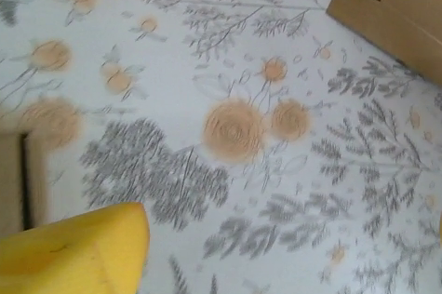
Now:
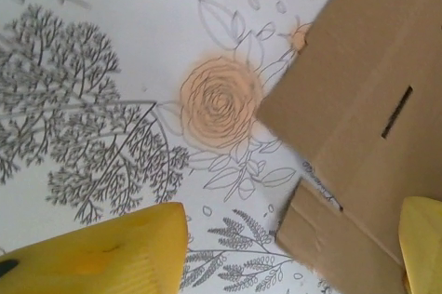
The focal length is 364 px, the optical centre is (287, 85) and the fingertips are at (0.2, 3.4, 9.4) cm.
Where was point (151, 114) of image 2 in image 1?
[193, 154]
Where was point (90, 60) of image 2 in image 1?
[148, 137]
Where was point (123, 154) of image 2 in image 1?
[186, 184]
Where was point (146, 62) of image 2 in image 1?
[178, 126]
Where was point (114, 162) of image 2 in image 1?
[183, 190]
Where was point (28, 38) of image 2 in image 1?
[112, 140]
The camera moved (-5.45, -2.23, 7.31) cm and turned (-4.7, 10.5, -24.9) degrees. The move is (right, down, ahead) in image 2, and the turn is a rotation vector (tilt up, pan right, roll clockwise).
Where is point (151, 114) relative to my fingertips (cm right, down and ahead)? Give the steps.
In image 1: (193, 154)
Lens distortion: small
With the camera's turn undone = (193, 154) rotated by (4.7, -10.5, 24.9) degrees = (105, 65)
Disparity in y = 65 − 114 = -49 px
Pixels from centre = 65 − 85 = -20 px
Depth = (focal length × move down − pixels from centre × move ahead) ÷ disparity = (364 × (-2.23) − (-20) × 7.31) ÷ (-49) = (-811.72 − (-146.2)) ÷ (-49) = -665.52 ÷ (-49) = 13.6 cm
Right of the camera = (x − centre x) × depth ÷ focal length = (151 − 287) × 13.6 ÷ 364 = -5.1 cm
Down from the camera = (y − centre y) × depth ÷ focal length = (114 − 85) × 13.6 ÷ 364 = 1.1 cm
From the fingertips = (right, down, depth) − fingertips = (-5.1, 1.1, 13.6) − (0.2, 3.4, 9.4) = (-5.3, -2.3, 4.2) cm
Between the fingers? no
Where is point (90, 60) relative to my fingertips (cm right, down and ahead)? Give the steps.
In image 1: (148, 137)
Lens distortion: small
With the camera's turn undone = (148, 137) rotated by (4.7, -10.5, 24.9) degrees = (64, 27)
Disparity in y = 27 − 60 = -33 px
Pixels from centre = 27 − 85 = -58 px
Depth = (focal length × move down − pixels from centre × move ahead) ÷ disparity = (364 × (-2.23) − (-58) × 7.31) ÷ (-33) = (-811.72 − (-423.98)) ÷ (-33) = -387.74 ÷ (-33) = 11.7 cm
Right of the camera = (x − centre x) × depth ÷ focal length = (90 − 287) × 11.7 ÷ 364 = -6.3 cm
Down from the camera = (y − centre y) × depth ÷ focal length = (60 − 85) × 11.7 ÷ 364 = -0.8 cm
From the fingertips = (right, down, depth) − fingertips = (-6.3, -0.8, 11.7) − (0.2, 3.4, 9.4) = (-6.5, -4.2, 2.3) cm
Between the fingers? no
